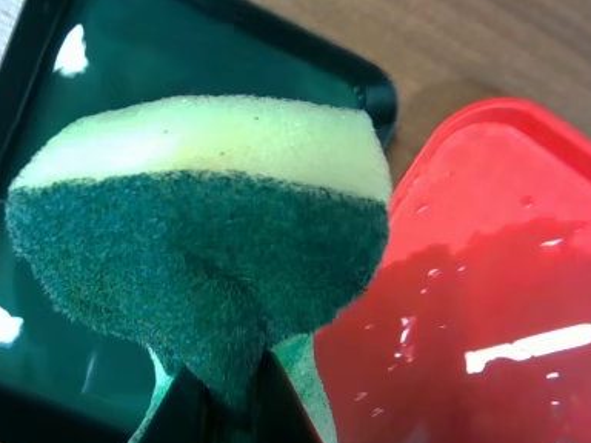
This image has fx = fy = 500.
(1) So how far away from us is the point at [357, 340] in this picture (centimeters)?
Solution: ~32.3cm
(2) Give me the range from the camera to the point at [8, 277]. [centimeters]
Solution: ~27.7cm
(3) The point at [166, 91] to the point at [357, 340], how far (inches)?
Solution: ~7.5in
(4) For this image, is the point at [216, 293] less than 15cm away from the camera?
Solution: yes
